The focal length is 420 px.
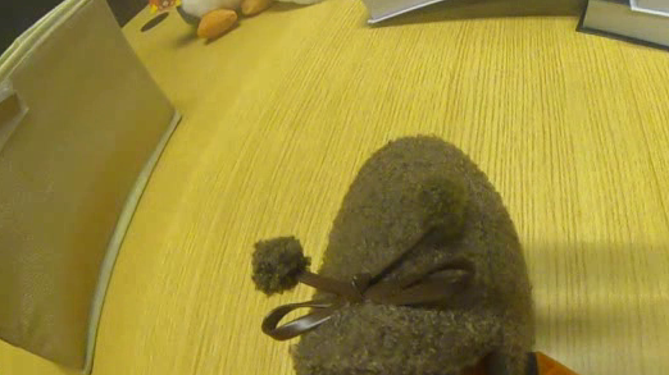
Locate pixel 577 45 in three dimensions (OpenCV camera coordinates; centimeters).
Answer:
(17.9, -13.4, 27.3)

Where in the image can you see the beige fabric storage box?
[36,183]

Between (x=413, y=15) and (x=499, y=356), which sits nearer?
(x=499, y=356)

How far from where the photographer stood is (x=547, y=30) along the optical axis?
295 millimetres

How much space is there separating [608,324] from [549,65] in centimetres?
21.7

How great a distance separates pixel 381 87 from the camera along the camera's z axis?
0.31 meters

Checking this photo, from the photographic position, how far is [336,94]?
0.33 metres

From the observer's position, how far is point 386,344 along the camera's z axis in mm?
125

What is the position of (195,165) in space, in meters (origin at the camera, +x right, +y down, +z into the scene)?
(-0.121, -0.020, 0.345)

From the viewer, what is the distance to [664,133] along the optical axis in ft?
0.67

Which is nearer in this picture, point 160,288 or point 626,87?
point 626,87

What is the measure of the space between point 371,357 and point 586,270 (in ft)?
0.42

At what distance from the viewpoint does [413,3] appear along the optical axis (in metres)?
0.34

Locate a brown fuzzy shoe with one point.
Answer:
(415, 259)

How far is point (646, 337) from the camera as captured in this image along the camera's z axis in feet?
0.48

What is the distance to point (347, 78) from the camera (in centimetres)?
33.6

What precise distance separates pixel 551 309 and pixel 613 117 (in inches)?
6.03

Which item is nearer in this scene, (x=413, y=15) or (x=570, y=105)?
(x=570, y=105)

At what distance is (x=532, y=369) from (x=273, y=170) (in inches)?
9.09
